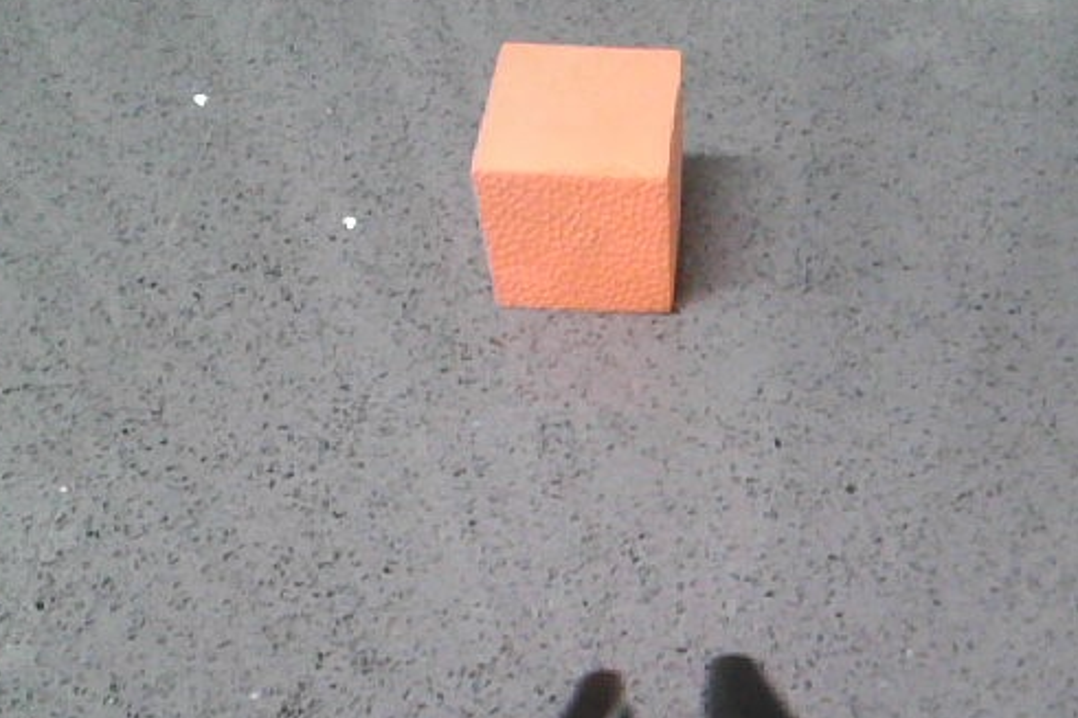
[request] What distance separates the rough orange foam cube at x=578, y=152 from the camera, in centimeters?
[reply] roughly 32.4 cm
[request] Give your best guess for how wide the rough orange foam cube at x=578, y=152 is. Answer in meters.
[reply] roughly 0.061 m
